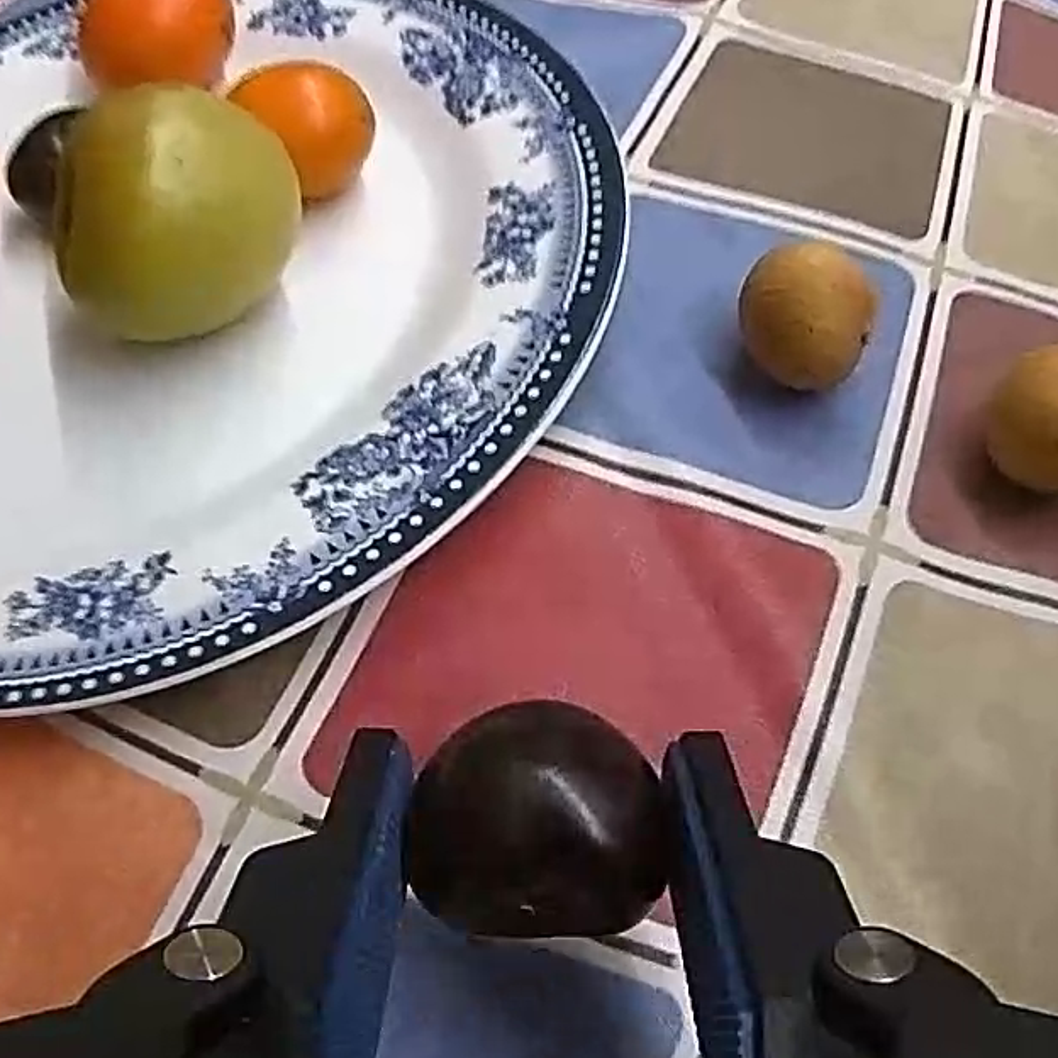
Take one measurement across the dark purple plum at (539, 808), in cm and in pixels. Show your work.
True span: about 2.6 cm
Edges: (539, 699), (539, 938)
Span in pixels = 938 - 699 = 239 px
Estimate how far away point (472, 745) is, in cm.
10.8
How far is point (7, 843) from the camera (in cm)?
14.3
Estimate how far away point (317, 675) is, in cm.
16.1
